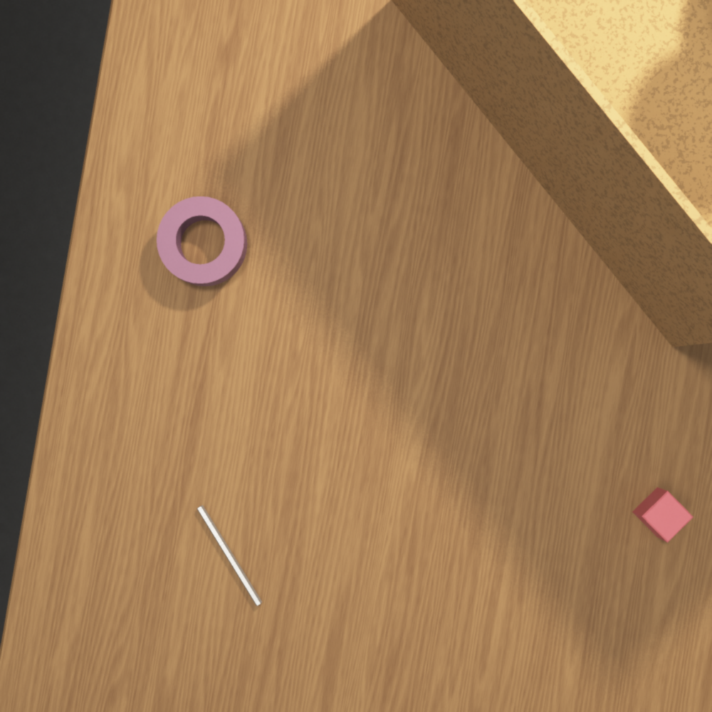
The spot at <261, 585> is how far from the camera?
63.9cm
the depth at the cube near <662, 514>?
61.7cm
Report the depth value at the spot at <589, 391>.
64.3cm
I'd like the distance from the camera to the spot at <53, 319>.
145.6cm
Give the depth of the spot at <517, 654> relative to the camera.
63.8cm
Quick one: depth of the spot at <370, 429>?
64.2cm
How far away does the spot at <623, 244> sit from the point where this was shot?
58.7cm
